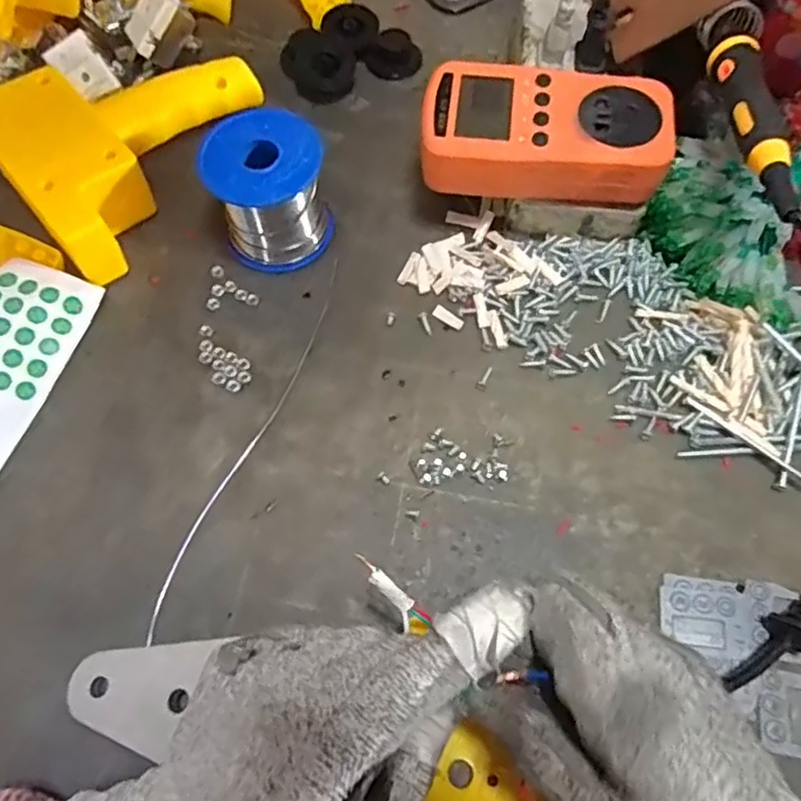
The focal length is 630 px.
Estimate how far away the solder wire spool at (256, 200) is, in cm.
35.0
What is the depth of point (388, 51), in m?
0.424
